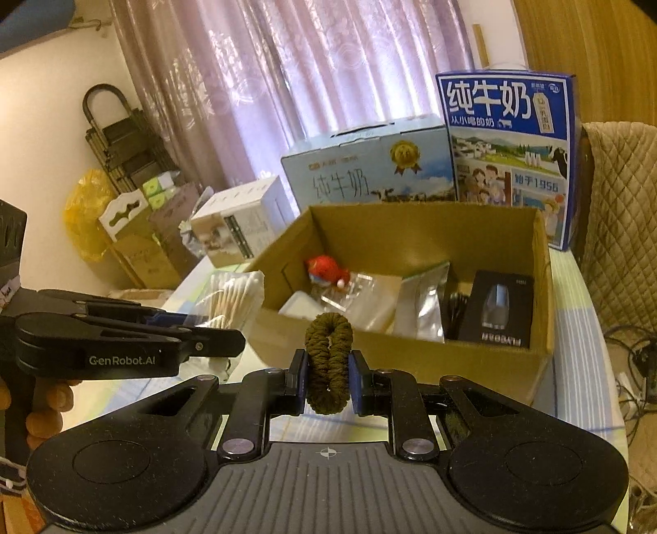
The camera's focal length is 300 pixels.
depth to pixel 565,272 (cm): 35.9
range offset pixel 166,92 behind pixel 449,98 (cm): 99.4
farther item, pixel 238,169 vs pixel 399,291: pixel 238,169
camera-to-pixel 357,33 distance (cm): 98.9
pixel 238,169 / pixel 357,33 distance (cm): 98.3
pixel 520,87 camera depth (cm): 29.5
